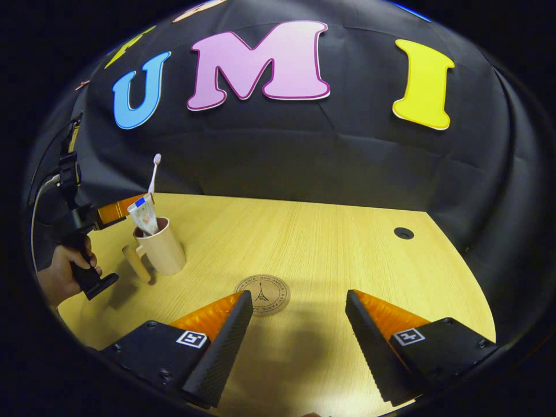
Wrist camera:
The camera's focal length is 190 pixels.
deeper of the desktop at pixel 330,243 and the coaster at pixel 263,294 = desktop
distance from camera to the point at 397,132 (meters) = 0.359
distance from the point at 412,299 to the desktop at pixel 330,243 (meters) = 0.220
the point at 208,142 minus the cup at pixel 163,249 depth (meters) = 0.205
distance camera to the point at 240,94 (meters) = 0.370
distance camera to the point at 438,310 (meters) = 0.173
